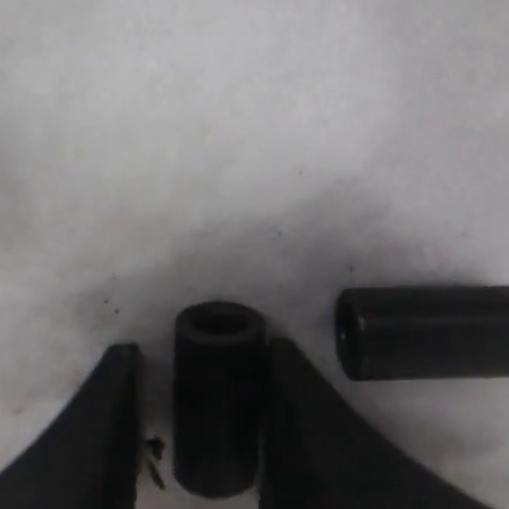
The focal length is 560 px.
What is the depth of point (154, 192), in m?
0.108
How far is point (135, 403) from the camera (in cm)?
11.2
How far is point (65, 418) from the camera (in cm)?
9.1
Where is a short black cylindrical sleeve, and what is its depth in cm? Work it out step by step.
Pixel: (219, 406)
Endpoints: (172, 398), (264, 401)
Size in the image = sqrt((264 - 172)^2 + (401 - 398)^2) = 92 px
Actual size: about 1.8 cm
Distance = focal length * actual size / size in the image = 560 * 1.8 / 92 = 11.0 cm
